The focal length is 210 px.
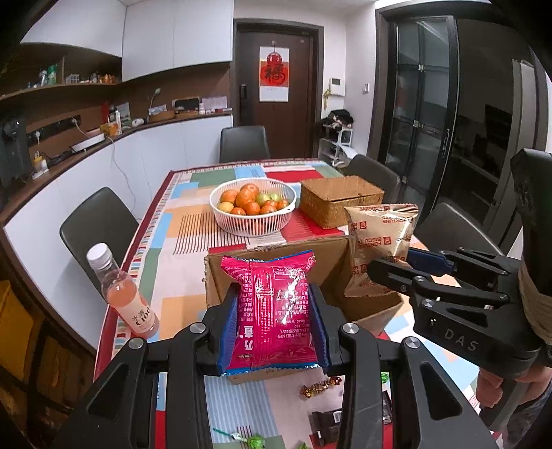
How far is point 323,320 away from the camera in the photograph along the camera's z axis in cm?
8.6

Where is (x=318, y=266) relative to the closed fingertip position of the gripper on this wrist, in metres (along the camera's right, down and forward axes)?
(0.077, 0.018, 0.222)

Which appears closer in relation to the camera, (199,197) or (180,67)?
(199,197)

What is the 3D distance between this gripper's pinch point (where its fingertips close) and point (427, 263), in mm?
124

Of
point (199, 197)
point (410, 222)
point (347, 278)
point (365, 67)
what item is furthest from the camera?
point (365, 67)

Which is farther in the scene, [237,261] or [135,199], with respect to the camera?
[135,199]

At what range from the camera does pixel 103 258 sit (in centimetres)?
22.3

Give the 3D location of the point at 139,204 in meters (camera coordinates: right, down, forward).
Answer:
(-1.149, -0.262, 1.555)

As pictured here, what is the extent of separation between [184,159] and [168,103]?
65.0 centimetres

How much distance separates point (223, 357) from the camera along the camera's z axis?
0.070m

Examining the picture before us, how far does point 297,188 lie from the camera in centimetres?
84.5

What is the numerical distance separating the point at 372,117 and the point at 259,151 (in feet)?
3.668

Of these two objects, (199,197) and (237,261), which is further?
(199,197)

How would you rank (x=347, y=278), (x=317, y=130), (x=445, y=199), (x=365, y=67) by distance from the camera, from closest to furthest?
(x=347, y=278) → (x=445, y=199) → (x=365, y=67) → (x=317, y=130)

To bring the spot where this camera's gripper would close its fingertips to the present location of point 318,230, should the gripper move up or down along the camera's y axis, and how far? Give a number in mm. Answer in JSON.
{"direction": "up", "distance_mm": 47}

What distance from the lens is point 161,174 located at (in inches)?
69.46

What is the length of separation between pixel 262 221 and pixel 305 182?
8.56 inches

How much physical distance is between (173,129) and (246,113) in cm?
87.1

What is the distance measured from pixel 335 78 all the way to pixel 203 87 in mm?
1418

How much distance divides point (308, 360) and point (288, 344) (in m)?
0.017

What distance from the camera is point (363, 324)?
0.693 feet

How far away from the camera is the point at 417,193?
4.744 feet

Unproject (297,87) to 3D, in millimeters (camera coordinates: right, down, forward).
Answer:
(278, -1678, 1991)

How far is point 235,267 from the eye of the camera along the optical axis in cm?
11.6

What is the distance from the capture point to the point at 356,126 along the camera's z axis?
1901 millimetres

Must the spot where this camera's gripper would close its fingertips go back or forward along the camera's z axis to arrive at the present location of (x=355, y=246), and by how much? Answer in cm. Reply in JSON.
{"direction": "forward", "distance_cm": 2.7}

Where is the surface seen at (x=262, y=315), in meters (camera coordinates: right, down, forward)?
(-0.006, 0.041, 0.103)
